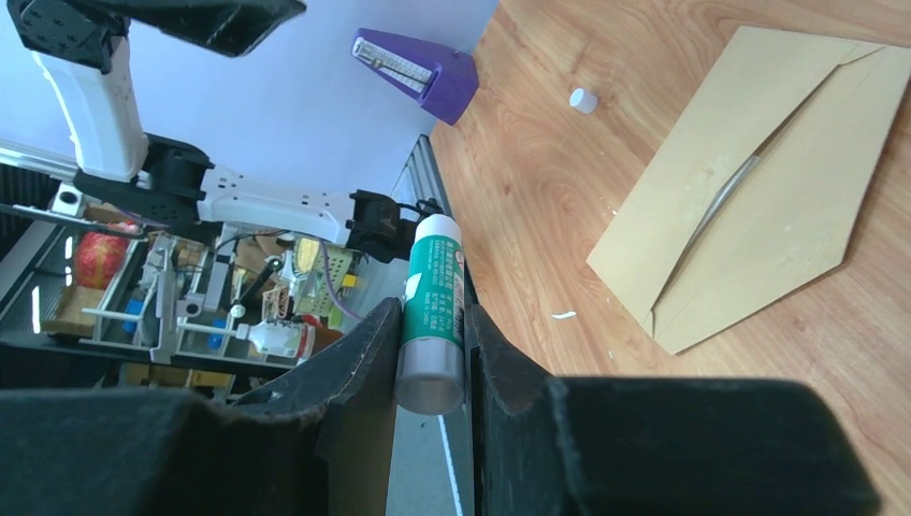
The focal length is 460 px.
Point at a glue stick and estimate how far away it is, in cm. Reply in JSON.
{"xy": [431, 352], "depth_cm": 11.9}
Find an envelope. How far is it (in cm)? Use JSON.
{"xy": [789, 113], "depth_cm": 29.3}
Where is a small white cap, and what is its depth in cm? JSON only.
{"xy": [583, 101], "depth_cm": 46.8}
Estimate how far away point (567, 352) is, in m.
0.424
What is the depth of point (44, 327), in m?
3.777
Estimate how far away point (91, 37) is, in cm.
36.5
